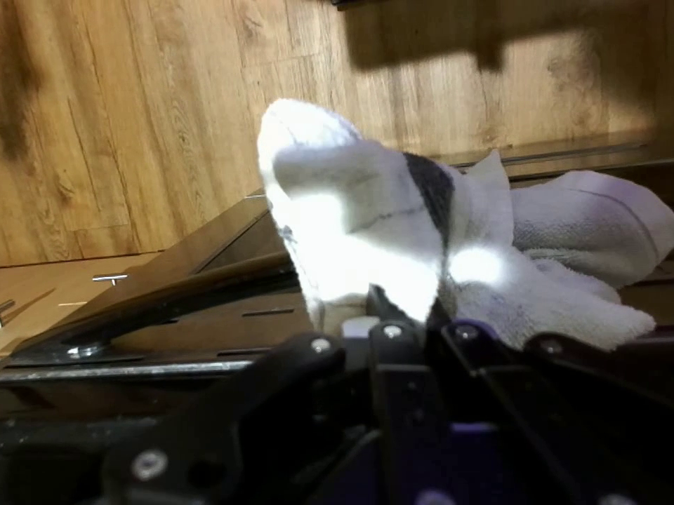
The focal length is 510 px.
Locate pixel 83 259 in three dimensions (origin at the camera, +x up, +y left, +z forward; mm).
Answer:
(-17, 636, 1256)

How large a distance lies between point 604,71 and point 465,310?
1090 millimetres

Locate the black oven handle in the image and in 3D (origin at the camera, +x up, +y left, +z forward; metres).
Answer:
(201, 299), at (-0.030, 0.086, 0.320)

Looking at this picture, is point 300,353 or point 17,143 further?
point 17,143

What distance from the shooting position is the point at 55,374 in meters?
0.321

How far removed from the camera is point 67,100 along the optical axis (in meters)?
1.145

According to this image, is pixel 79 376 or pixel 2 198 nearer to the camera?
pixel 79 376

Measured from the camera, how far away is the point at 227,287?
0.315m

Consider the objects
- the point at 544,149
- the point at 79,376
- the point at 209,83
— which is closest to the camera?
the point at 79,376

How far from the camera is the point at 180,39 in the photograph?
1.103m

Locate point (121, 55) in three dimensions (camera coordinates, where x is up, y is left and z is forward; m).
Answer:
(0.438, 0.478, 1.114)

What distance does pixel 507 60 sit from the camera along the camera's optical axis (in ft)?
3.530

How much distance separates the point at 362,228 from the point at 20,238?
1362 mm

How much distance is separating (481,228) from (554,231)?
0.050 m

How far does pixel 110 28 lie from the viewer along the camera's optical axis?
1100mm

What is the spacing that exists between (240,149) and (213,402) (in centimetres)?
111.4

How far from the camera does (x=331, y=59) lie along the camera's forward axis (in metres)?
1.112

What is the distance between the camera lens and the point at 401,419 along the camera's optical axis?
0.294 feet

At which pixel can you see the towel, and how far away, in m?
(588,228), 0.207 m
